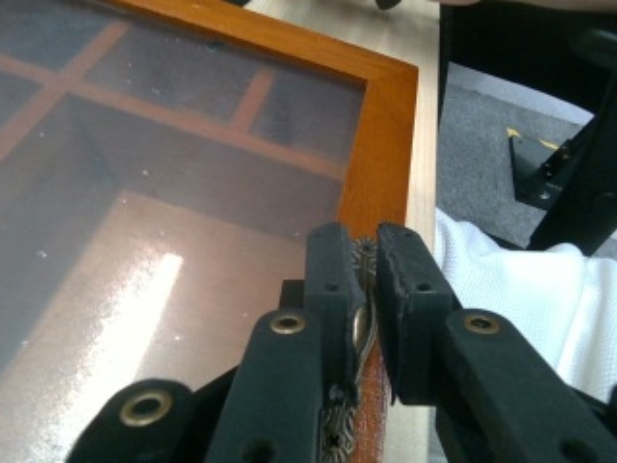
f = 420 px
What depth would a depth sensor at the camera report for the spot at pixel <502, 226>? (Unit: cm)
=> 126 cm
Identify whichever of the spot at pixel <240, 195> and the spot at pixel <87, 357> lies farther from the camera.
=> the spot at pixel <240, 195>
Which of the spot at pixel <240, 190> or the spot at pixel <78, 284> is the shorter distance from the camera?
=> the spot at pixel <78, 284>
